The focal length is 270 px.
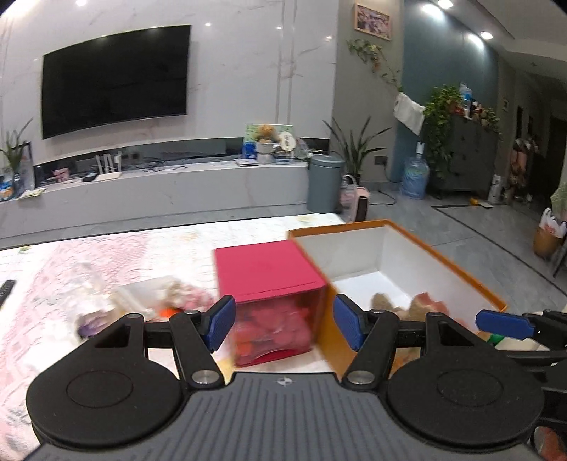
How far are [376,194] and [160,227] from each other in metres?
1.822

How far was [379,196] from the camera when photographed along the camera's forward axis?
2.244 metres

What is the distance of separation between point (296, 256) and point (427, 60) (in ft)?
8.954

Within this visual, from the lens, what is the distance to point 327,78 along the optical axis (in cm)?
180.5

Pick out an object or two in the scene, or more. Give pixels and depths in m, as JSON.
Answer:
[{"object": "patterned counter", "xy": [106, 255], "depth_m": 0.501}, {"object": "red box", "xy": [270, 272], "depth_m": 0.306}]

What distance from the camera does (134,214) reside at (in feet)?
5.236

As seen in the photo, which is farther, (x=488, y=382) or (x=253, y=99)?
(x=253, y=99)

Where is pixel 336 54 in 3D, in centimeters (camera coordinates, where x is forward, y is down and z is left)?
(172.7, -146.2, -42.6)

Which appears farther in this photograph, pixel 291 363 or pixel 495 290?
pixel 495 290

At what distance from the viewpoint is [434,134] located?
212.2cm

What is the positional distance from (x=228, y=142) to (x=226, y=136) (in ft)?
0.194

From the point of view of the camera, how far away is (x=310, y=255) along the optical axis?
1.424 feet

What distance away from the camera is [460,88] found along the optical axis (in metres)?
2.077

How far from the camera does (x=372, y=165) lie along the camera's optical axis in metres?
2.309

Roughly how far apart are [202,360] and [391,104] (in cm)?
254.0

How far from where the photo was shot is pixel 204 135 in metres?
1.754

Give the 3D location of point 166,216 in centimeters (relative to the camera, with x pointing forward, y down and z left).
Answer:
(168.2, -14.1, 80.7)

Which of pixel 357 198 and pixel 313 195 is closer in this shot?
pixel 357 198
